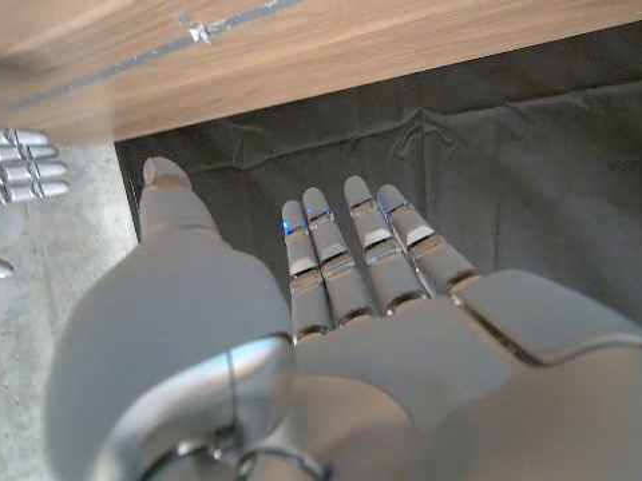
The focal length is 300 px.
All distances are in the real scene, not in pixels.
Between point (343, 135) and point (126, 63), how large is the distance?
1.113ft

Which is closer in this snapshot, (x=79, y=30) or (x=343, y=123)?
(x=79, y=30)

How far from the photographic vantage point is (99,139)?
73.2 cm

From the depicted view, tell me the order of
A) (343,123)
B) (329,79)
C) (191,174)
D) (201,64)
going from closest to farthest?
(201,64) → (329,79) → (343,123) → (191,174)

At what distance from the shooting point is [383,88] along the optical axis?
0.520m

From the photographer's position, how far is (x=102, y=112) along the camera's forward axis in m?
0.555

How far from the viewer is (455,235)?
1.676 feet

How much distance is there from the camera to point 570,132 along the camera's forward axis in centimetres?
43.1

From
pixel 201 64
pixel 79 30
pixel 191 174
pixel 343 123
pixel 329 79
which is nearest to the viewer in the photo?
pixel 79 30

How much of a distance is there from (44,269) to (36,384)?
246mm

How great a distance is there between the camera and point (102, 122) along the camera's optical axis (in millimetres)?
610

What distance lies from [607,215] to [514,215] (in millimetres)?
114

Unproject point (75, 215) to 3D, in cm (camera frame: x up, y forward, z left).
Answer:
(5.8, 78.0, 63.9)

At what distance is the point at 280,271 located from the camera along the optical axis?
2.231 feet

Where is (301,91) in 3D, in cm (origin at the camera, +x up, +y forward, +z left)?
(24.4, 53.8, 3.5)

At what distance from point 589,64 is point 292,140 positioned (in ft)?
1.546

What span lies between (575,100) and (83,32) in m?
0.618

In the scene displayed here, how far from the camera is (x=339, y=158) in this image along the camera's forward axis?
1.879 ft

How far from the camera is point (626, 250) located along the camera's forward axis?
0.422m

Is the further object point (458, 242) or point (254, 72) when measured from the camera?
point (458, 242)

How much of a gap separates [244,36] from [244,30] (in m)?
0.014

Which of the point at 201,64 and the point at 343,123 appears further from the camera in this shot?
the point at 343,123

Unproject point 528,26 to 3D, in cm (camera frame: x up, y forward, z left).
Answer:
(24.8, 38.0, -26.2)
